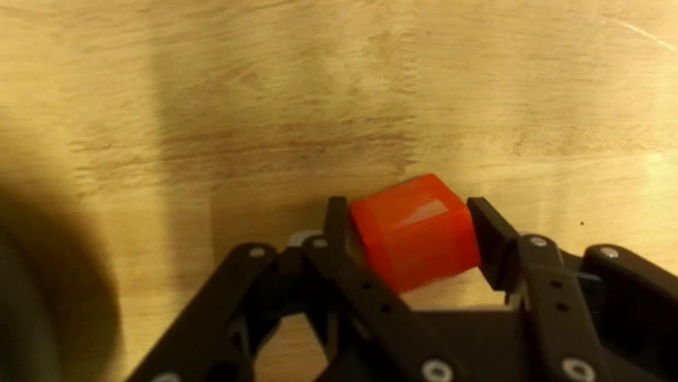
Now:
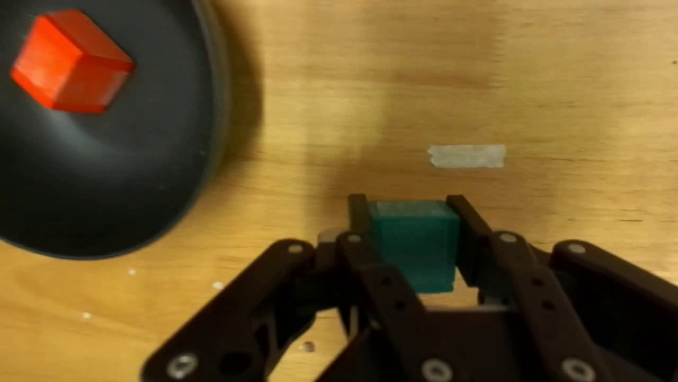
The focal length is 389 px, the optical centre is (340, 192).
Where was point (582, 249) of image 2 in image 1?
on the gripper
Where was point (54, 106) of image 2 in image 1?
out of view
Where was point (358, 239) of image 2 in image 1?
on the gripper
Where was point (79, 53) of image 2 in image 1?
out of view
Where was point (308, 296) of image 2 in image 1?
on the gripper
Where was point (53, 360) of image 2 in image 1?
out of view
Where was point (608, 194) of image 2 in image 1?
hidden
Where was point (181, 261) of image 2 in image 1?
out of view
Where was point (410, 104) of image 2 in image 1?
hidden
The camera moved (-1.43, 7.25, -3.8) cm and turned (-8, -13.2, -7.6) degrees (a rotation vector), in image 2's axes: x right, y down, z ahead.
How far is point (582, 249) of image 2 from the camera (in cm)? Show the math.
Same point in image 1: it moves with the camera, so can't triangulate
Depth ≈ 11.9 cm
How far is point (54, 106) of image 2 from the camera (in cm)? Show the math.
Same point in image 1: out of view, so can't triangulate
Depth ≈ 20.0 cm
